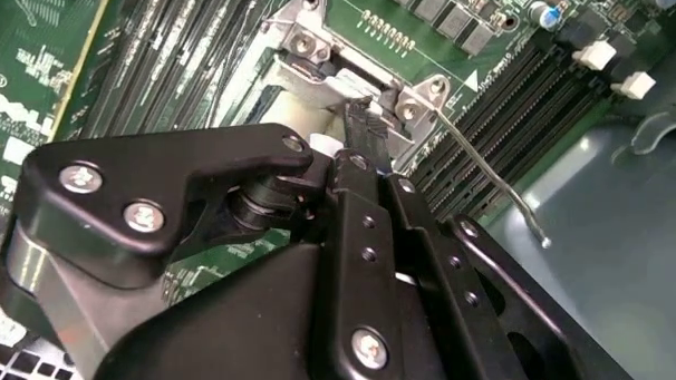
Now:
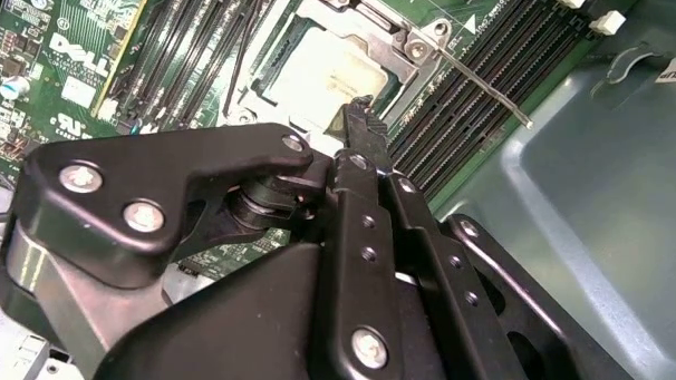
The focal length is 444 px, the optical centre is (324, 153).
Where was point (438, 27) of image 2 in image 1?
[435, 84]
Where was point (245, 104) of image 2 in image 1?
hidden
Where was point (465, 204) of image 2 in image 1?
hidden
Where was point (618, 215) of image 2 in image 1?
[650, 328]
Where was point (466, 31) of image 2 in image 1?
[467, 88]
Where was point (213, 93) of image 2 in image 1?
hidden
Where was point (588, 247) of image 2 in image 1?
hidden
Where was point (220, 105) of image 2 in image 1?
hidden
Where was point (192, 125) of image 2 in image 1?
hidden
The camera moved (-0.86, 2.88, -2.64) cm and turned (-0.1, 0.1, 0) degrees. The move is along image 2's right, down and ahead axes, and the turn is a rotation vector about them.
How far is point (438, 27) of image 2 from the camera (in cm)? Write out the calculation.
In image 1: (435, 84)
Lens distortion: small
Corrected for the turn = (435, 84) rotated by (0.1, -0.1, 0) degrees = (434, 83)
Shift in y = 83 − 27 = 56 px
Pixels from centre = 83 − 153 = -70 px
Depth = (focal length × move down − pixels from centre × move ahead) / shift = (444 × 2.88 − (-70) × (-2.64)) / 56 = (1278.72 − 184.8) / 56 = 1093.92 / 56 = 19.5 cm
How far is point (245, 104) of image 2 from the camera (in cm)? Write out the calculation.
In image 1: hidden, so can't triangulate
Depth ≈ 20.2 cm
